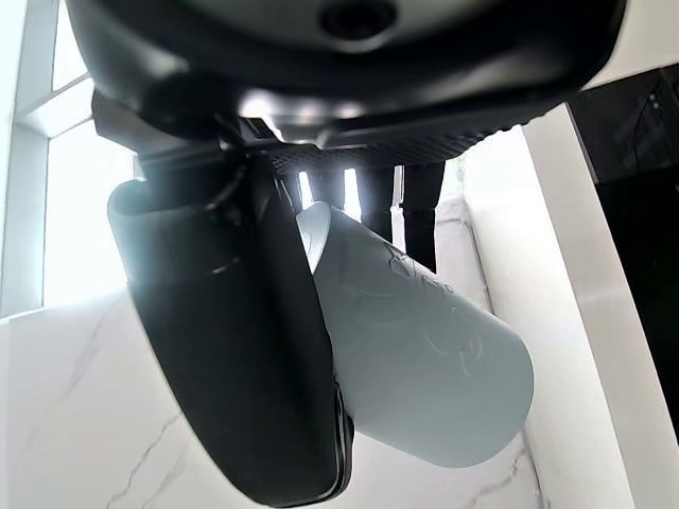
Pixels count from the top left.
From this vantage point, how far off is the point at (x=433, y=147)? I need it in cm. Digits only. 7.8
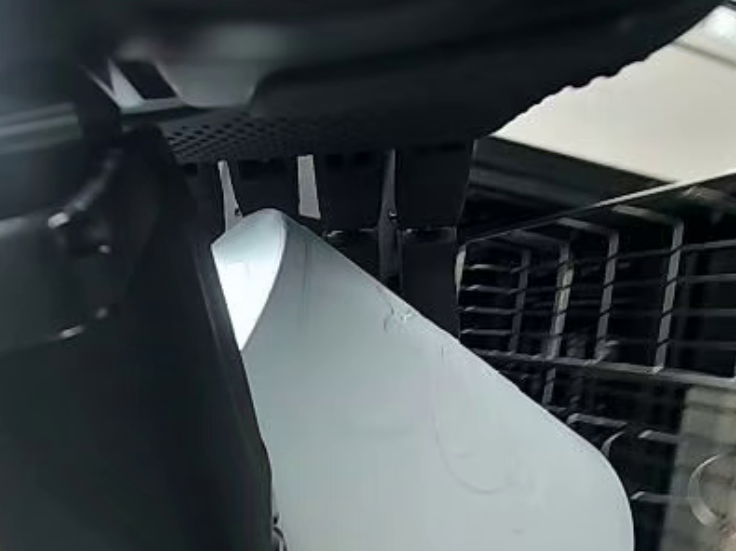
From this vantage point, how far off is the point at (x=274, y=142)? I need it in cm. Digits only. 9.6
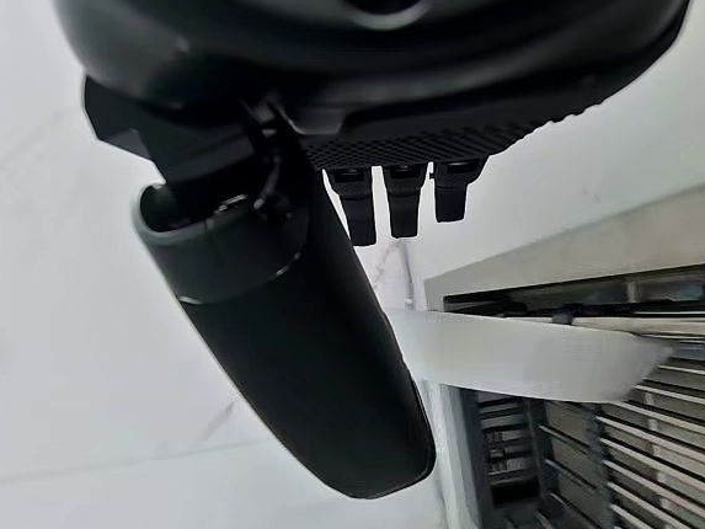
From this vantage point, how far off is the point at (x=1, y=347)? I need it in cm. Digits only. 50.9
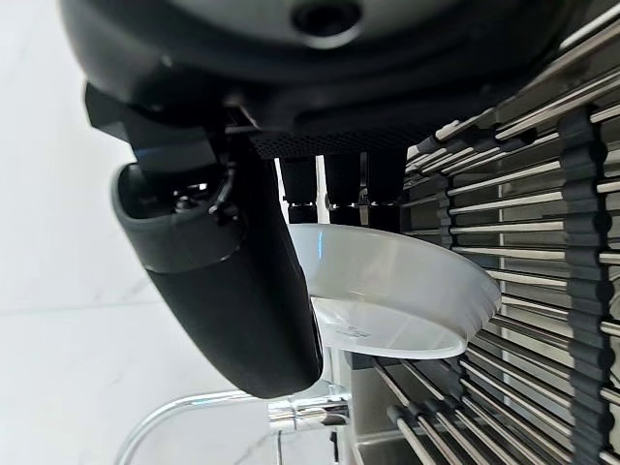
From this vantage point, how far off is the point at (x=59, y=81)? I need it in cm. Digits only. 44.6
